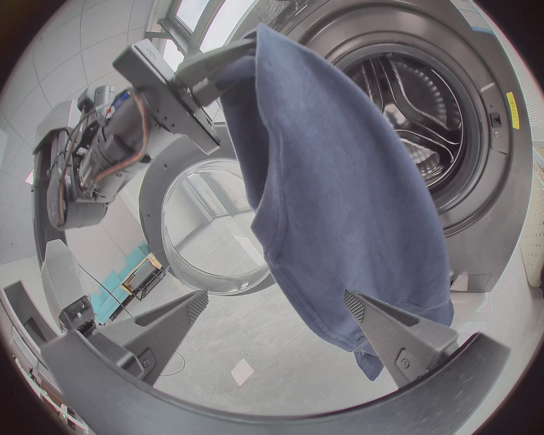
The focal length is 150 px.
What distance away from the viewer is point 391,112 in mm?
307

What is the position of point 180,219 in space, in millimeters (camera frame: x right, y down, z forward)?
(-206, 5, 298)

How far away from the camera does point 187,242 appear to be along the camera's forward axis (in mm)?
317

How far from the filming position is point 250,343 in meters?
0.482

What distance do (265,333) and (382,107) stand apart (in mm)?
898

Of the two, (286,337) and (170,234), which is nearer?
(170,234)

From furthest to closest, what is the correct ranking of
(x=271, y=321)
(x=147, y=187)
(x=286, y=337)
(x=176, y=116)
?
(x=271, y=321) → (x=286, y=337) → (x=147, y=187) → (x=176, y=116)

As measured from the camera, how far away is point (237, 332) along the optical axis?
0.559m

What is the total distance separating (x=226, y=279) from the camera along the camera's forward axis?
0.347 meters

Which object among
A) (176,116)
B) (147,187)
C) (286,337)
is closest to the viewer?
(176,116)

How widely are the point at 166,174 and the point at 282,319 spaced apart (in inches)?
24.58

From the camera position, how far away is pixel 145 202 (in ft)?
0.903

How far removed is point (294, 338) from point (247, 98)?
623mm

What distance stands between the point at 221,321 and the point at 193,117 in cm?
88.1

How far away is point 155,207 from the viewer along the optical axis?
11.19 inches

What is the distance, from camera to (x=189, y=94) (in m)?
0.070

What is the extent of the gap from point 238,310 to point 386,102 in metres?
1.047

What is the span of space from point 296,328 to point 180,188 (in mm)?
578

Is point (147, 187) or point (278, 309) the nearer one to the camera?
point (147, 187)

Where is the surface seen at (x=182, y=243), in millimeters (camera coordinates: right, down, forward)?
(-216, 64, 315)

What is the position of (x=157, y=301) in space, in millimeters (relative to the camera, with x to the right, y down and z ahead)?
(-1405, 1034, 1358)

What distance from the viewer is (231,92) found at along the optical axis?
80 millimetres

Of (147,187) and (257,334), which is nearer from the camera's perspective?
(147,187)
